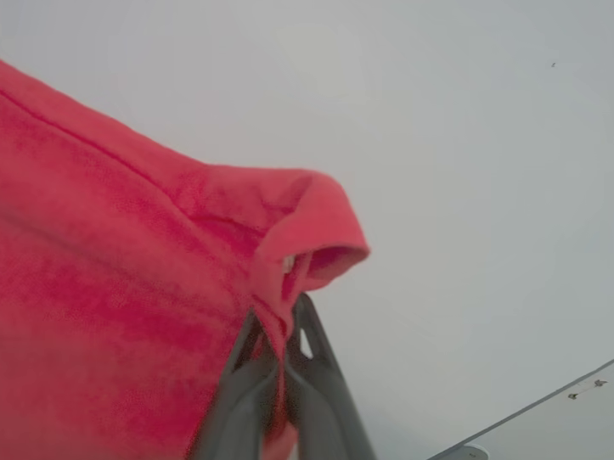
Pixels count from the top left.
Could you estimate how far the spot at [417, 125] is from the camera? Report lengths in inches.

About 12.7 in from the camera.

Range to the spot at [402, 36]? Report lengths in inches.

Somewhere near 11.4 in.

So how far away from us is the spot at [98, 80] in this picture? Report lengths in inches.

Roughly 14.6 in from the viewpoint.

From the camera, how far is the spot at [300, 71]? Report lengths in inches.

Looks like 12.6 in.

What's the range from the camera to the spot at [158, 103]? Report lengths in inches.

It's roughly 14.5 in from the lens.

Could you work out the distance between the spot at [417, 125] and the spot at [300, 71]? Report lengths in inches.

It comes to 3.8 in.

